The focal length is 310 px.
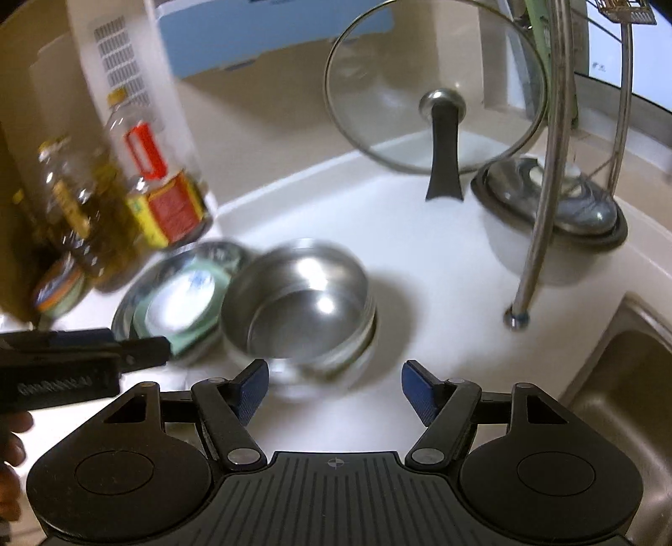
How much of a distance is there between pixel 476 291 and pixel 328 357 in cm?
20.1

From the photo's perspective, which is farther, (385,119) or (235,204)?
(385,119)

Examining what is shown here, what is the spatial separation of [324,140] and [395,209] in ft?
0.52

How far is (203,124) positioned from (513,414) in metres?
0.43

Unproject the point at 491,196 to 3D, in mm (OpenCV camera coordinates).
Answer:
(161, -95, 283)

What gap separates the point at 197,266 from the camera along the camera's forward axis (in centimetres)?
40.3

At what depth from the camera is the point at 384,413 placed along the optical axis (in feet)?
0.78

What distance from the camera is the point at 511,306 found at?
0.28 m

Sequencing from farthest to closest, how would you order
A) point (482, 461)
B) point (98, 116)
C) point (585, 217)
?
point (98, 116) → point (585, 217) → point (482, 461)

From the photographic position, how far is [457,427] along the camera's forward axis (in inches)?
2.61

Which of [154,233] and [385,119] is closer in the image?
[154,233]

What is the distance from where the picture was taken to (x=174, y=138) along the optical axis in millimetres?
494

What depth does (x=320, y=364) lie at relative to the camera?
7.46 inches

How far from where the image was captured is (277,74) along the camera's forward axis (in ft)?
1.16

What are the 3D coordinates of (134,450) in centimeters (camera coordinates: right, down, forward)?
(-4.3, 3.5, 5.1)

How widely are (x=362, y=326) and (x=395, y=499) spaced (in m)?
0.15

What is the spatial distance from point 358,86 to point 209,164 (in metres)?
0.26

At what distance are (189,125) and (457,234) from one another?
0.38 m

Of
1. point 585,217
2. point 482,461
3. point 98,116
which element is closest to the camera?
point 482,461

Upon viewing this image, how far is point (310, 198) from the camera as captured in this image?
0.48 metres

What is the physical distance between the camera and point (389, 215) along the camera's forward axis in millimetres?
437

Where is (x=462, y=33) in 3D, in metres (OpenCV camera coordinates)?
(0.221, -0.442, 0.371)

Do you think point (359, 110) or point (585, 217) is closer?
point (585, 217)
